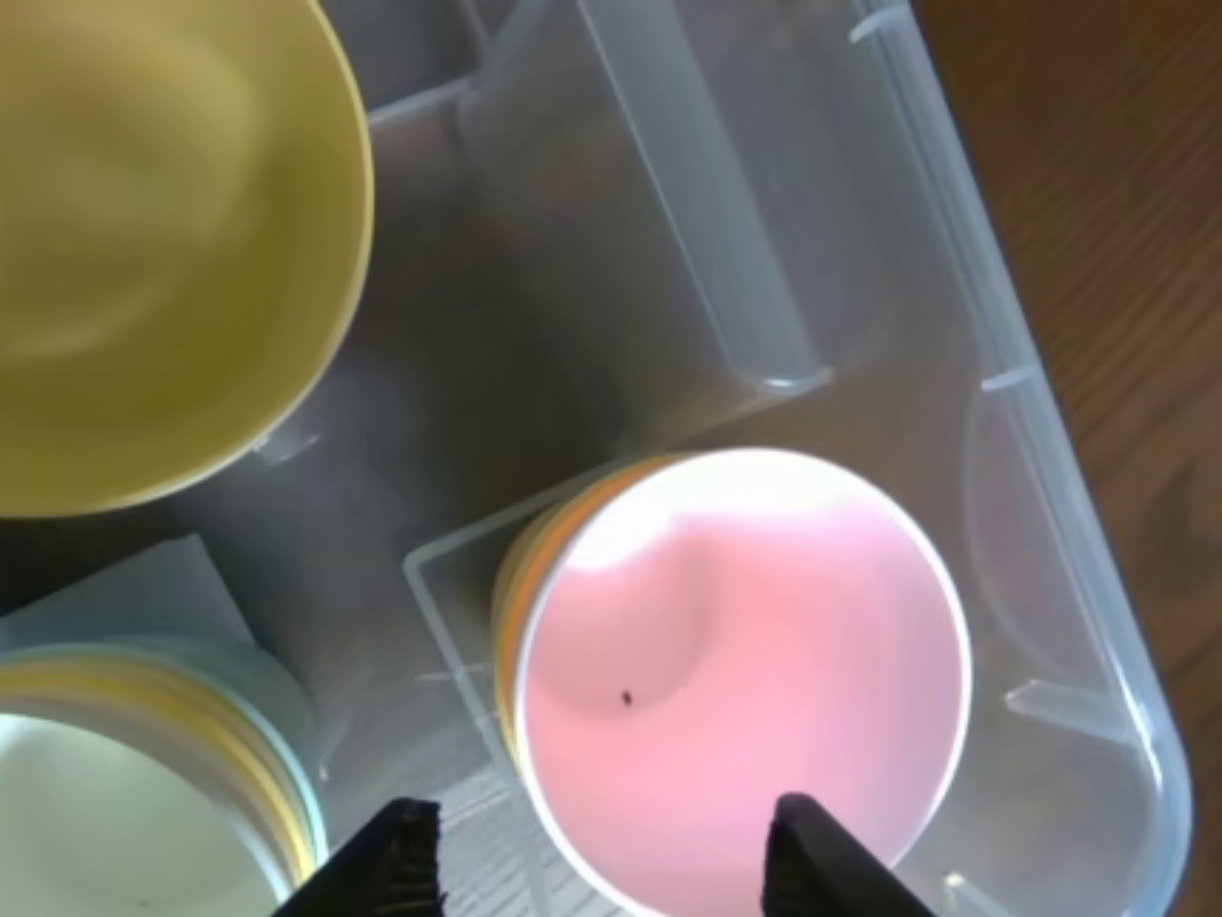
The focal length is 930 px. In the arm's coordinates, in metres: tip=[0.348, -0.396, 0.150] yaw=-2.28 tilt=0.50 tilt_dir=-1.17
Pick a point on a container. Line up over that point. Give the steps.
Container: pixel (7, 855)
Spot straight below the gripper: (438, 636)
Error right in the image ≈ -0.085 m
Error up in the image ≈ -0.033 m
Image right, in the arm's axes = (cos(yaw), sin(yaw)) = (cos(-2.28), sin(-2.28)) = (-0.651, -0.759)
Image up, in the arm's axes = (-sin(yaw), cos(yaw)) = (0.759, -0.651)
Move = error right · image right + error up · image up = -0.085 · (-0.651, -0.759) + (-0.033) · (0.759, -0.651) = (0.030, 0.086) m
Goal = tip + move = (0.348, -0.396) + (0.030, 0.086) = (0.378, -0.310) m
Length of the move = √(0.030² + 0.086²) = 0.091 m
Already lined up (within 0.02 m)? 0.091 ≥ 0.02, so no
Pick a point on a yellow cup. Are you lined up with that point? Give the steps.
Yellow cup: pixel (18, 201)
Spot straight below the gripper: (438, 636)
Error right in the image ≈ -0.096 m
Error up in the image ≈ 0.101 m
Image right, in the arm's axes = (cos(yaw), sin(yaw)) = (cos(-2.28), sin(-2.28)) = (-0.651, -0.759)
Image up, in the arm's axes = (-sin(yaw), cos(yaw)) = (0.759, -0.651)
Move = error right · image right + error up · image up = -0.096 · (-0.651, -0.759) + 0.101 · (0.759, -0.651) = (0.139, 0.007) m
Goal = tip + move = (0.348, -0.396) + (0.139, 0.007) = (0.487, -0.389) m
Length of the move = √(0.139² + 0.007²) = 0.139 m
Lined up (within 0.02 m)? 0.139 ≥ 0.02, so no
